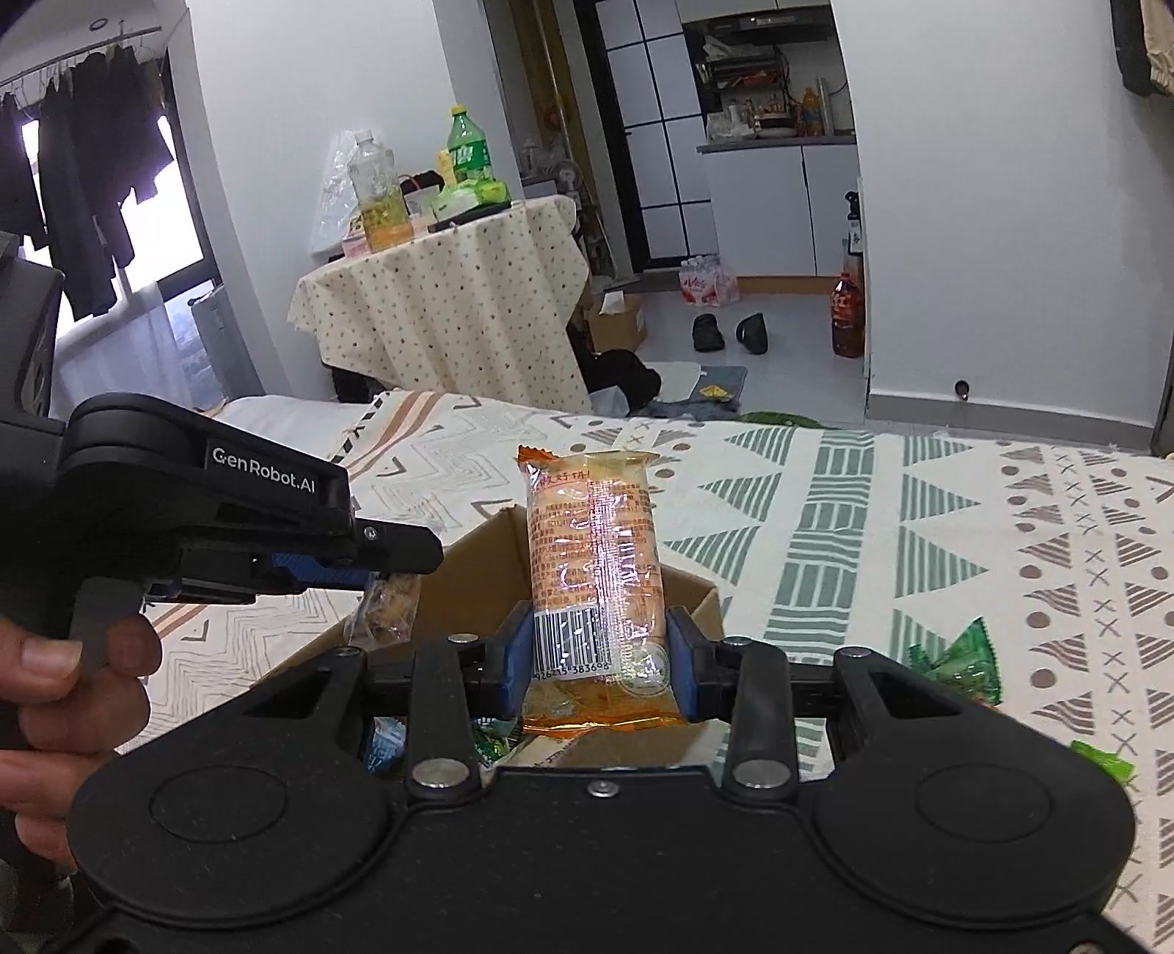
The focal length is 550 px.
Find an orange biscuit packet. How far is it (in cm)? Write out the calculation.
Pixel: (595, 551)
Edges: (532, 593), (663, 591)
Apparent size = √((663 − 532)² + (593 − 591)²) = 131 px
Actual size ≈ 3.3 cm
Depth = focal length × actual size ÷ apparent size = 550 × 3.3 ÷ 131 = 13.9 cm
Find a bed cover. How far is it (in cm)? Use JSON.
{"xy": [918, 529], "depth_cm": 37.1}
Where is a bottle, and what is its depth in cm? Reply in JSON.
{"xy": [848, 316], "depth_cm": 162.6}
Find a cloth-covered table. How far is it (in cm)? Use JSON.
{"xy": [456, 309], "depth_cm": 86.2}
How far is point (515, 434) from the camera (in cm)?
65.9
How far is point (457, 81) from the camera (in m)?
1.370
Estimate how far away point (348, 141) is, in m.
1.466
